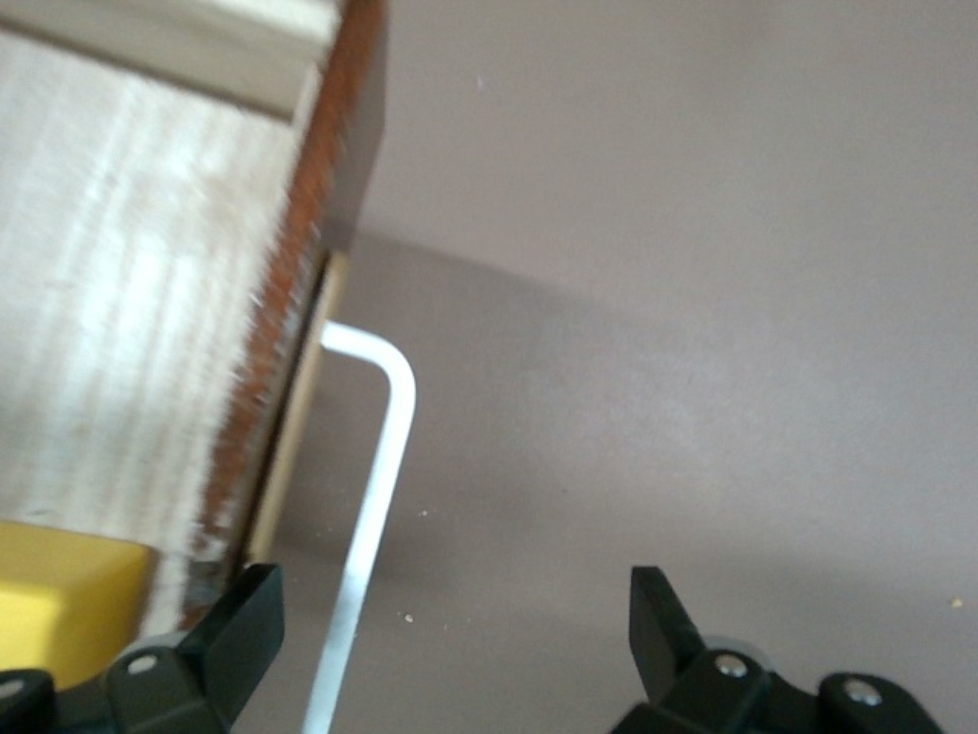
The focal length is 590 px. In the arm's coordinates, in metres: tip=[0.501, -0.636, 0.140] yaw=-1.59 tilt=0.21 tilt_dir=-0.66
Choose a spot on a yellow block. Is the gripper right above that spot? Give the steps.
Yellow block: at (72, 587)
Spot straight below the gripper: (438, 515)
Offset right in the image ~ -0.095 m
Offset up in the image ~ 0.010 m, ignoring height (the point only appears below the landing spot because of the viewpoint)
Image right, in the arm's axes = (cos(yaw), sin(yaw)) = (cos(-1.59), sin(-1.59)) = (-0.019, -1.000)
Image up, in the arm's axes = (-sin(yaw), cos(yaw)) = (1.000, -0.019)
Move = offset right * image right + offset up * image up = -0.095 * (-0.019, -1.000) + 0.010 * (1.000, -0.019) = (0.012, 0.095) m
Goal = tip + move = (0.501, -0.636) + (0.012, 0.095) = (0.513, -0.541) m
Distance to move = sqrt(0.012**2 + 0.095**2) = 0.096 m
Lined up (within 0.02 m)? 0.096 >= 0.02, so no
